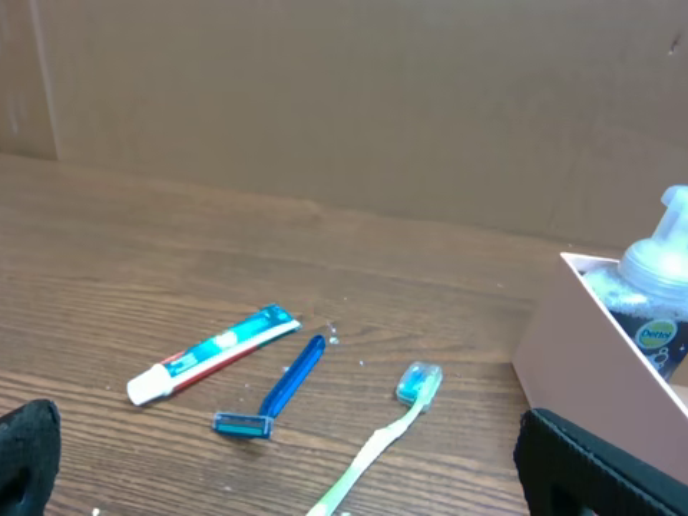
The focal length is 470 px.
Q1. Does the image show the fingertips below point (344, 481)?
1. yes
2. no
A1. 2.

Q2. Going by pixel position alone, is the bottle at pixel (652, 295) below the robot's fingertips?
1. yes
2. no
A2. 2.

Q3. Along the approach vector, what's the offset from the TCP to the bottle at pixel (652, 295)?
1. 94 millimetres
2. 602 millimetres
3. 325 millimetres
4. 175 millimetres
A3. 4.

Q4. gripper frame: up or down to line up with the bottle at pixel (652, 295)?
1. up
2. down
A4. 2.

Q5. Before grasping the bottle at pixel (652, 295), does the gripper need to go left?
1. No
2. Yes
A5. 1.

